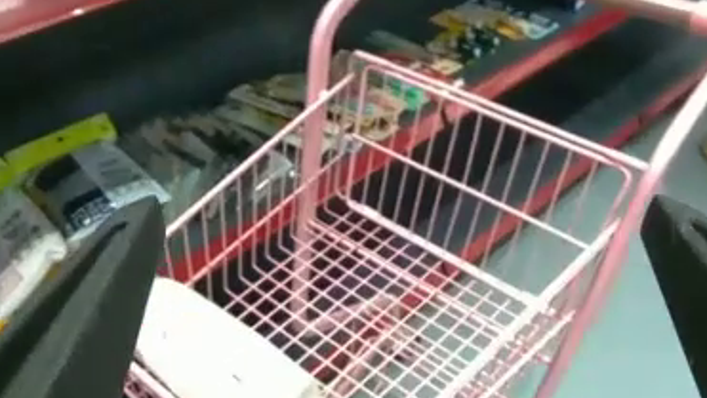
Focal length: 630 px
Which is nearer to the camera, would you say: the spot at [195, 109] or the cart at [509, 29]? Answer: The spot at [195, 109]
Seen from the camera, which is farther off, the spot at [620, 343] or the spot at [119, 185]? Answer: The spot at [620, 343]
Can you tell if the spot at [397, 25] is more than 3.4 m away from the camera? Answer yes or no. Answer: No
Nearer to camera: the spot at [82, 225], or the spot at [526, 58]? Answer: The spot at [82, 225]
